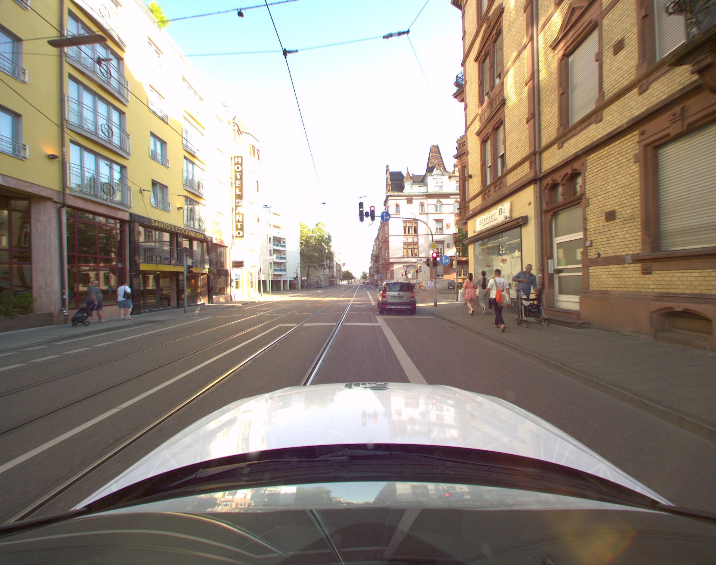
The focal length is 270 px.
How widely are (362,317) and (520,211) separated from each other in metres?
7.32

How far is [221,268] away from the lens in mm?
23552

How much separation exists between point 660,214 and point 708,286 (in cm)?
168

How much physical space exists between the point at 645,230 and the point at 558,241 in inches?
106

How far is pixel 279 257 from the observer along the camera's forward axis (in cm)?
6027

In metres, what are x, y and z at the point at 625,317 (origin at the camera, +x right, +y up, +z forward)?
(5.83, -0.80, 5.95)

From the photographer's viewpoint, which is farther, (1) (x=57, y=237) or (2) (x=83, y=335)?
(1) (x=57, y=237)

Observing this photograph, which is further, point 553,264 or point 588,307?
point 553,264

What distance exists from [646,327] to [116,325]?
57.9 ft

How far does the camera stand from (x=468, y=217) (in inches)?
547

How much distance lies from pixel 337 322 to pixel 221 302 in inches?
659

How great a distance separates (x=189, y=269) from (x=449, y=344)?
15.4 metres

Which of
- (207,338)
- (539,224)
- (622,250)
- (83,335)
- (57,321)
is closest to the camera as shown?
(622,250)

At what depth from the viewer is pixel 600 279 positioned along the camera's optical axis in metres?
6.68

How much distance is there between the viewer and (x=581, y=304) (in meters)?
7.13

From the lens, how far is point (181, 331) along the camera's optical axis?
9.80 m

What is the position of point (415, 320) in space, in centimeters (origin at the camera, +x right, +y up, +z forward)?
(217, -160, 1102)

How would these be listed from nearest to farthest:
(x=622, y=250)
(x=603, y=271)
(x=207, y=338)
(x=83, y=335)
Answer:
1. (x=622, y=250)
2. (x=603, y=271)
3. (x=207, y=338)
4. (x=83, y=335)

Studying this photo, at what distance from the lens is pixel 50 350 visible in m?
7.73

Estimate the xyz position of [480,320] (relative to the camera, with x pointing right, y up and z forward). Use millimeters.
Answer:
(4128, -1382, 9424)

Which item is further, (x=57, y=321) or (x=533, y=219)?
(x=57, y=321)

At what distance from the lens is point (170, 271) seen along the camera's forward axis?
16222 millimetres

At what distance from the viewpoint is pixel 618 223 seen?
616 cm
